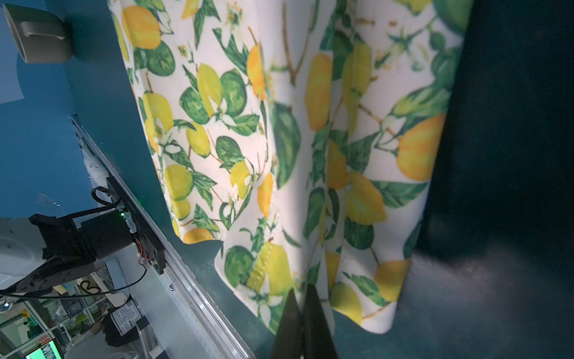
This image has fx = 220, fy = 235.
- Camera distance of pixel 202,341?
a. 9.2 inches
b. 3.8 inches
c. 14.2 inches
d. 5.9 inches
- c
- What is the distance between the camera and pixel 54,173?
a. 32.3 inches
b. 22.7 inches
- b
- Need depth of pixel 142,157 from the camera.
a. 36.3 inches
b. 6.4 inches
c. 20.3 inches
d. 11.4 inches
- d
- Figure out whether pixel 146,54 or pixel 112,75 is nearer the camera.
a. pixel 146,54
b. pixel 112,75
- a
